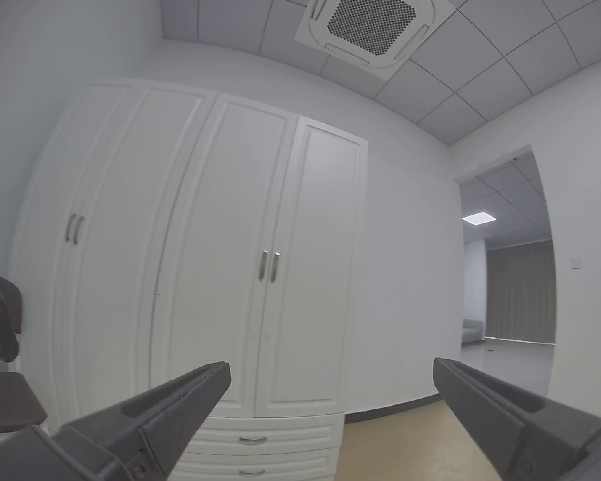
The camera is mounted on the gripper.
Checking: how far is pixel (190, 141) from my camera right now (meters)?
0.828 meters
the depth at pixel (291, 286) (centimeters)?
84.2 centimeters
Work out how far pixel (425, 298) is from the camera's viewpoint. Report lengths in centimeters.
169.2 centimeters
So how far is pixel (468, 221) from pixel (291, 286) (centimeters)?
501.9 centimeters
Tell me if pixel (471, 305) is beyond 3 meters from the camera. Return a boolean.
true
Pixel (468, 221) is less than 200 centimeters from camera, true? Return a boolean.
false
